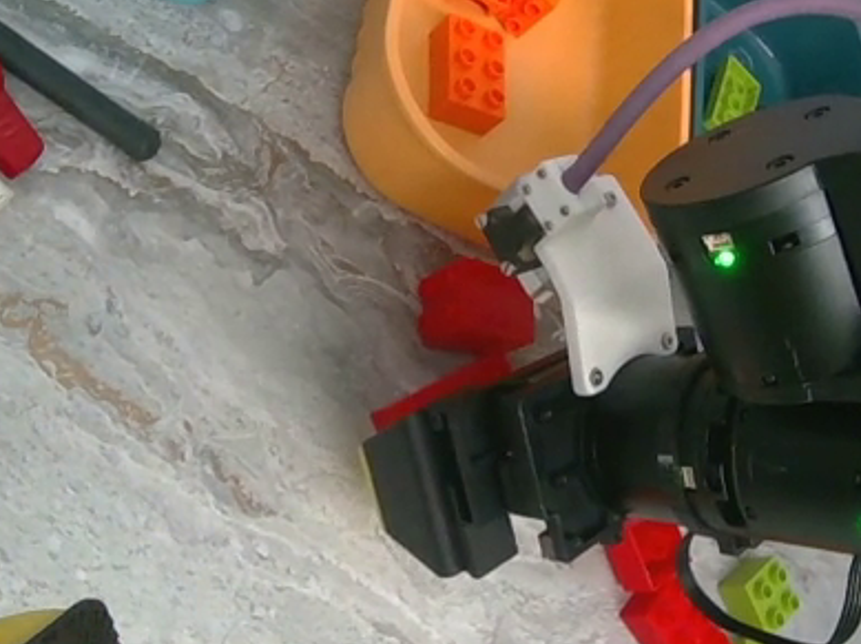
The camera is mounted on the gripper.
Suppose a robot labels objects in order along a horizontal pass, and the orange brick @ (x=465, y=49) gets an earlier label than the lime green studded plastic brick @ (x=755, y=591). Did it start at the right or left?
[A] left
[B] right
A

To help someone find the lime green studded plastic brick @ (x=755, y=591), should I tell them to look left of the orange brick @ (x=465, y=49) in the image?
[A] yes
[B] no
B

